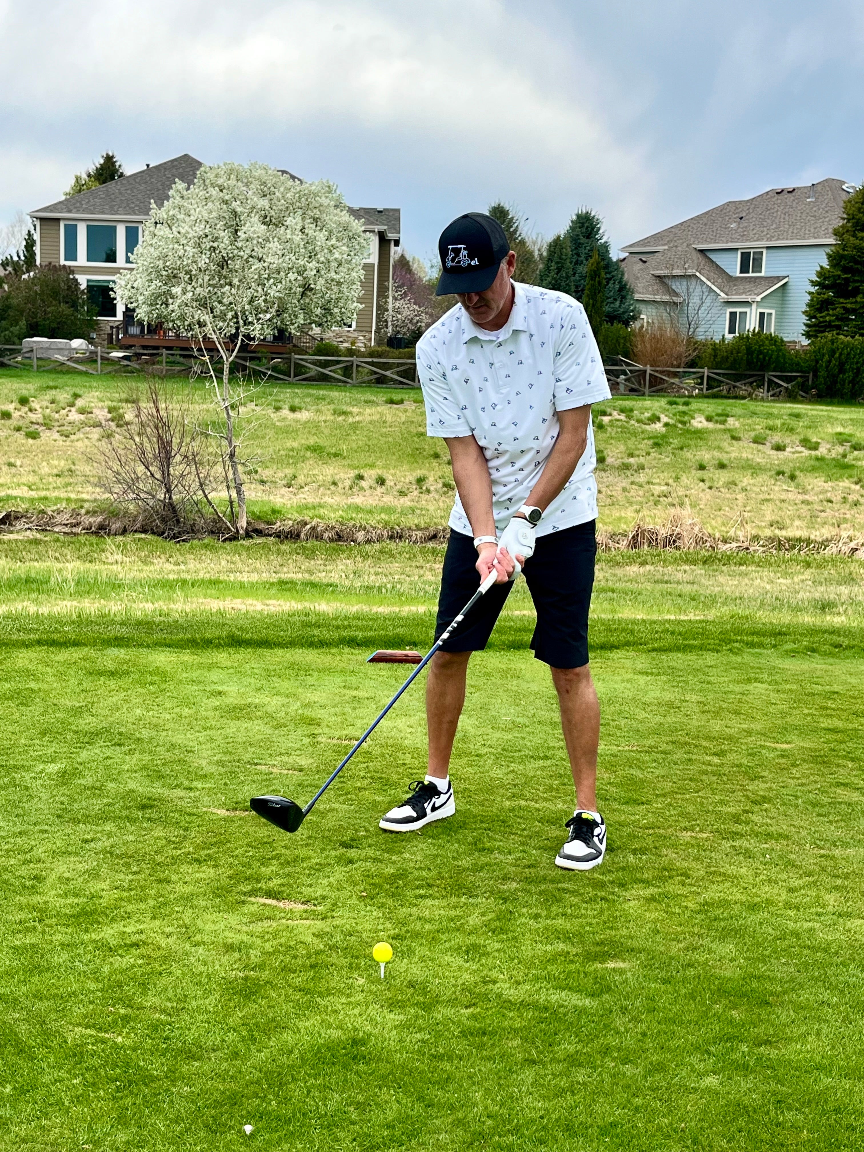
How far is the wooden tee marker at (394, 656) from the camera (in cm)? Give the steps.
Edge pixels: (368, 657), (422, 659)
True size across the view ≈ 25.6 cm
Size in the image = √((422 − 368)² + (659 − 657)²) = 54 px
Focal length ≈ 1200 px
Distance = focal length × true size / size in the image = 1200 × 25.6 / 54 = 568.9 cm
